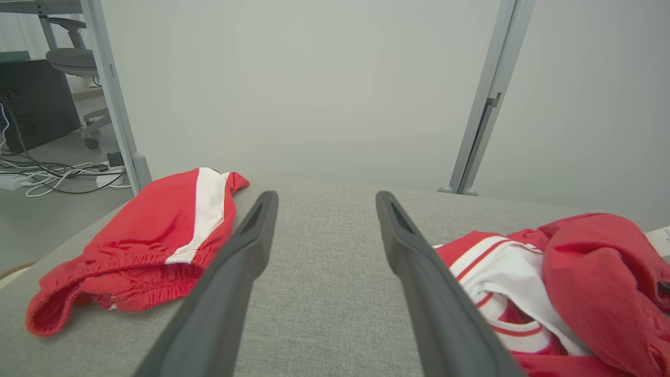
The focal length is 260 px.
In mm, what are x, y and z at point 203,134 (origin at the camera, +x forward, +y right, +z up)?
(741, -384, 138)

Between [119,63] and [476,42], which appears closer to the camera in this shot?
[476,42]

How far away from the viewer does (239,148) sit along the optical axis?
746mm

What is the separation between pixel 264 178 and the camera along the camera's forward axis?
453mm

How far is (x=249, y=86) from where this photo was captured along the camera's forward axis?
66.0cm

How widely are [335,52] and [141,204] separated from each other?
0.505m

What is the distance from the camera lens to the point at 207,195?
0.310m

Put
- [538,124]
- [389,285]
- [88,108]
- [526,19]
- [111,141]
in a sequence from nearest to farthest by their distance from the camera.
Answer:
1. [389,285]
2. [526,19]
3. [538,124]
4. [111,141]
5. [88,108]

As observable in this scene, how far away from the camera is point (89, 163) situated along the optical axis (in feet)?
3.965

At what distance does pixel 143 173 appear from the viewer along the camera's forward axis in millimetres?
834

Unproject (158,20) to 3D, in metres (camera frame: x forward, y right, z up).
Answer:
(0.614, -0.440, 0.403)

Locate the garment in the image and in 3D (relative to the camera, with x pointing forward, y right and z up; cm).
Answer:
(565, 283), at (18.8, 17.4, -7.7)

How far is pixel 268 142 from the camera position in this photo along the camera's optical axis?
72.4 centimetres

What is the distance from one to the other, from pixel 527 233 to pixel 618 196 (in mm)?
663

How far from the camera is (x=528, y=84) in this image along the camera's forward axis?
0.580m

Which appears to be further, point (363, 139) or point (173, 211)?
point (363, 139)

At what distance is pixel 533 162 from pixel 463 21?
1.306 feet

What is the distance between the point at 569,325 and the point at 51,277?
0.392m
